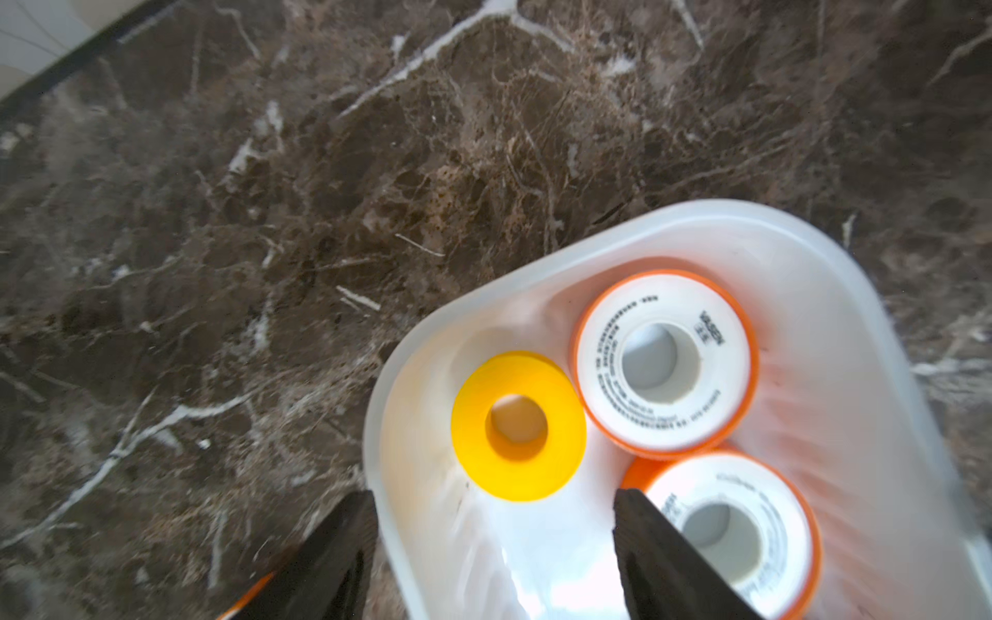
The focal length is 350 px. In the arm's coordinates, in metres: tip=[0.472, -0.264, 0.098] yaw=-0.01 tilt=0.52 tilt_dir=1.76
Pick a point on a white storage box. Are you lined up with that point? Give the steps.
White storage box: at (838, 424)
Where the gripper would land: (508, 433)
Gap right in the image ≈ 0.114 m
Gap up in the image ≈ 0.014 m
Image right, in the arm's axes = (cos(yaw), sin(yaw)) = (cos(-0.01), sin(-0.01)) = (1.000, -0.010)
Image up, in the arm's axes = (-sin(yaw), cos(yaw)) = (0.010, 1.000)
Move = gap right × image right + gap up × image up = 0.114 × (1.000, -0.010) + 0.014 × (0.010, 1.000) = (0.114, 0.013) m
Target = tip + move = (0.472, -0.264) + (0.114, 0.013) = (0.586, -0.251) m
Distance to move = √(0.114² + 0.013²) = 0.115 m
Lined up (within 0.02 m)? 0.115 ≥ 0.02, so no
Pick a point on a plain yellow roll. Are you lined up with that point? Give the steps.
Plain yellow roll: at (521, 472)
Where the gripper would land: (508, 433)
Gap right in the image ≈ 0.006 m
Gap up in the image ≈ -0.013 m
Image right, in the arm's axes = (cos(yaw), sin(yaw)) = (cos(-0.01), sin(-0.01)) = (1.000, -0.010)
Image up, in the arm's axes = (-sin(yaw), cos(yaw)) = (0.010, 1.000)
Move = gap right × image right + gap up × image up = 0.006 × (1.000, -0.010) + (-0.013) × (0.010, 1.000) = (0.006, -0.013) m
Target = tip + move = (0.472, -0.264) + (0.006, -0.013) = (0.478, -0.277) m
Distance to move = √(0.006² + (-0.013)²) = 0.014 m
Lined up (within 0.02 m)? 0.014 < 0.02, so yes
